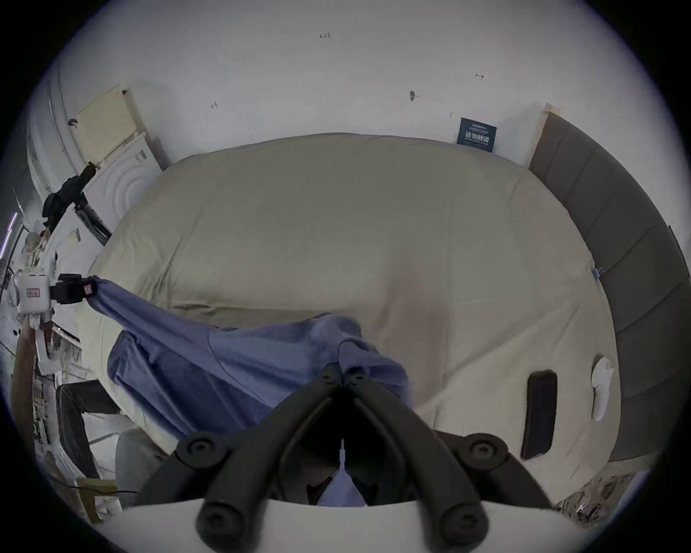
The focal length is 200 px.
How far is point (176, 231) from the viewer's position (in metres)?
0.46

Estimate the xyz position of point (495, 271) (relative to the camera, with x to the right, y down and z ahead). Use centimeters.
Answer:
(27.9, -0.9, 31.7)

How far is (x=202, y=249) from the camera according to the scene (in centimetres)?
40.7

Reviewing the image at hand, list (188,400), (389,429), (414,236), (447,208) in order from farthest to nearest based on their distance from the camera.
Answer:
1. (447,208)
2. (414,236)
3. (188,400)
4. (389,429)

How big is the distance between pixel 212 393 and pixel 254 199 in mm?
466

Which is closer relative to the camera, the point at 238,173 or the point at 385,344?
the point at 385,344

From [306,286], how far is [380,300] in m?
0.12

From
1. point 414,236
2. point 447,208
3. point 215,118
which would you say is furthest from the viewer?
point 215,118

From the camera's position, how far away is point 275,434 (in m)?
0.05

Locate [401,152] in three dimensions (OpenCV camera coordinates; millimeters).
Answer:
(188, -424, 597)

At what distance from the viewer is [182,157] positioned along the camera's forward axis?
94.4 cm

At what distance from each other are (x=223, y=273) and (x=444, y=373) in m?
0.43

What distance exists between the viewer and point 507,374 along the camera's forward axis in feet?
0.74

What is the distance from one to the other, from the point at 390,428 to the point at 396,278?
289 mm

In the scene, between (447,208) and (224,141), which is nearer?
(447,208)

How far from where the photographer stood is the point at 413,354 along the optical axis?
0.27 m

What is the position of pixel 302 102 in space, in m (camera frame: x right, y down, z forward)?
(-0.193, -0.773, 0.680)

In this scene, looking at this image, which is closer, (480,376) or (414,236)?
(480,376)

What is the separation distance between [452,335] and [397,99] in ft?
2.91

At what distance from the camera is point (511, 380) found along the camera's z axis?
221 millimetres

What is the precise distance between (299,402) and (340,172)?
1.887 ft

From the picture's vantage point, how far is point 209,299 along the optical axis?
13.17 inches

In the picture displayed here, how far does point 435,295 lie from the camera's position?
0.31 m
